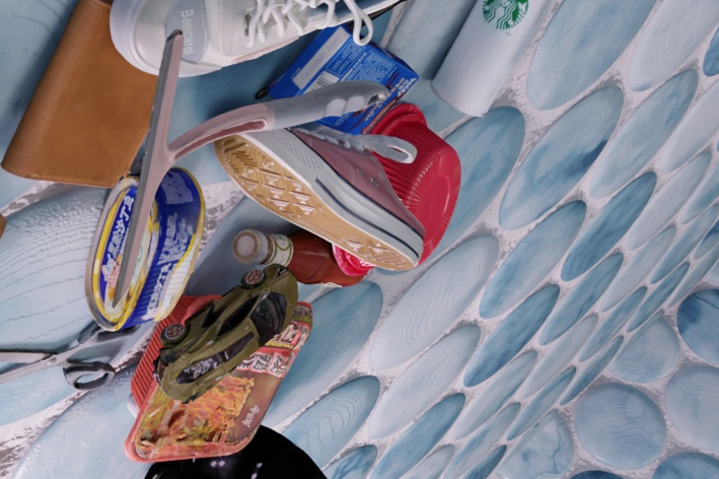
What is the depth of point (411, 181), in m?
0.936
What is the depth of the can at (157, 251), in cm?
74.8
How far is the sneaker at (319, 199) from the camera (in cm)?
82.4
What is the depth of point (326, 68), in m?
0.817
